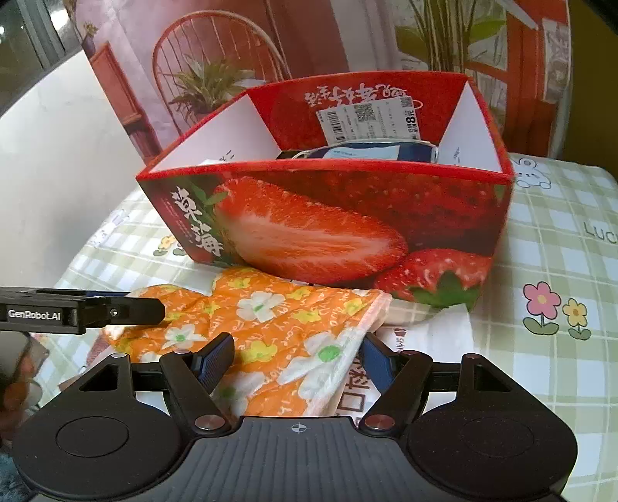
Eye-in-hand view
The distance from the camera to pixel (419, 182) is 140 millimetres.
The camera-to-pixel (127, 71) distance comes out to 597 millimetres.
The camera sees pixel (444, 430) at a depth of 49 millimetres.
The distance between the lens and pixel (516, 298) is 198 millimetres.
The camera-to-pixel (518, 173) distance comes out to 295 millimetres.
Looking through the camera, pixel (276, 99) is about 360 millimetres away.
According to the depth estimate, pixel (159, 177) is 231 millimetres from the camera.
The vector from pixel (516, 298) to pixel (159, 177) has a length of 337 millimetres.
